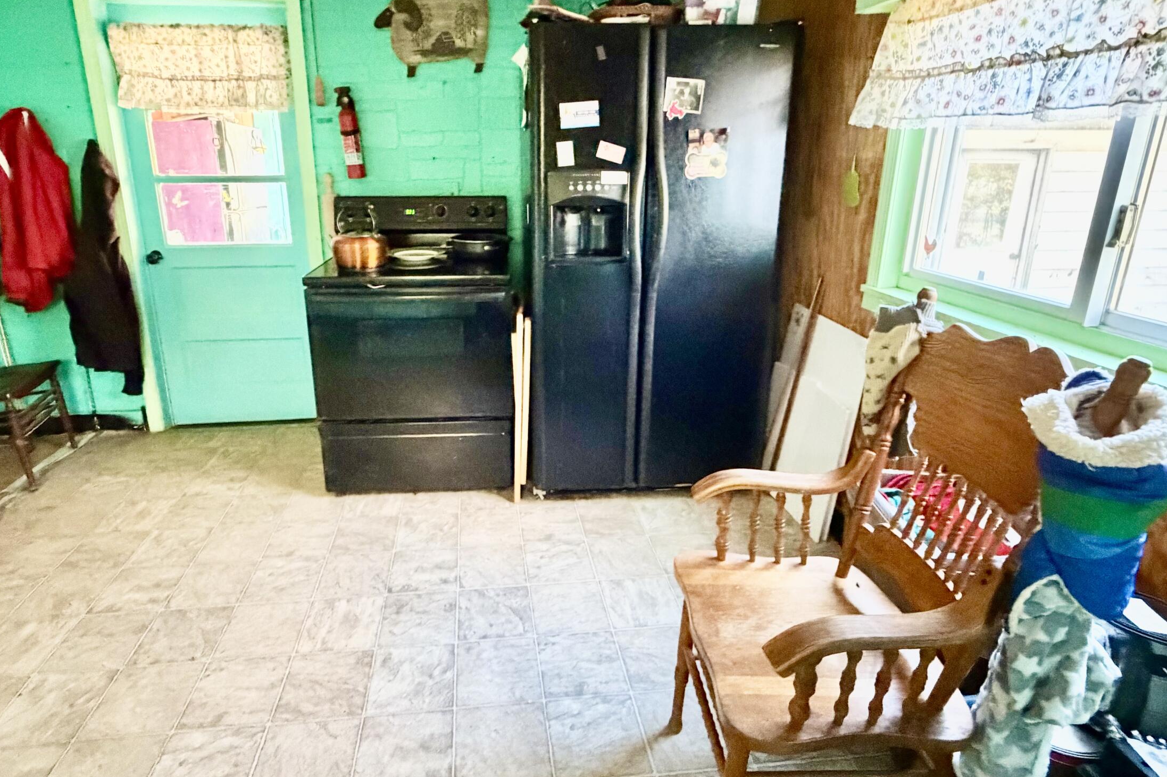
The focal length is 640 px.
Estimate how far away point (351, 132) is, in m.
2.82
